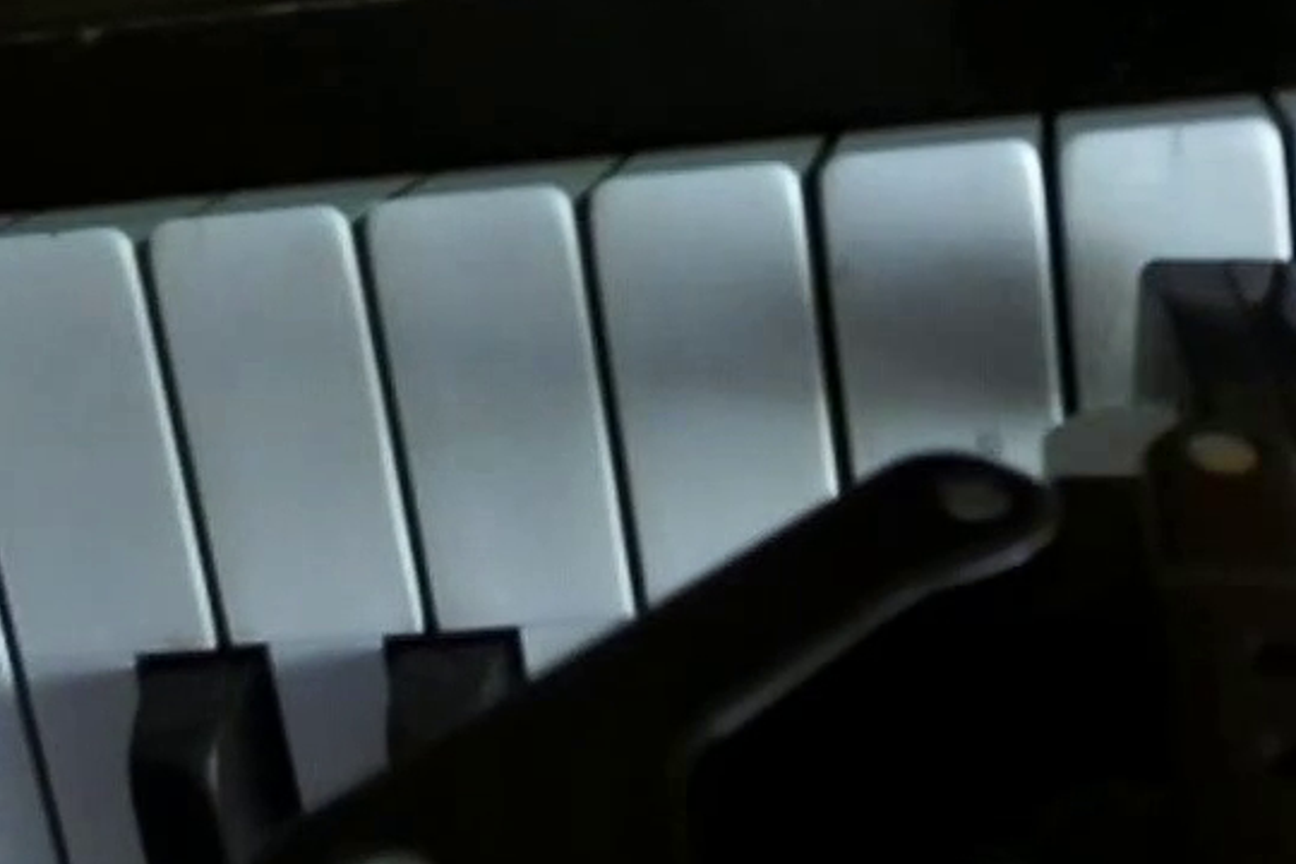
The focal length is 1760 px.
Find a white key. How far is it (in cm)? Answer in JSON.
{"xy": [702, 246], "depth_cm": 17.9}
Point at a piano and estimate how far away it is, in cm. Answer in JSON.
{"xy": [30, 322], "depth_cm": 18.6}
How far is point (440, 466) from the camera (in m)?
0.186
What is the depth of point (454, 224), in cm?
18.0
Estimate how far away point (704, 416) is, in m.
0.183
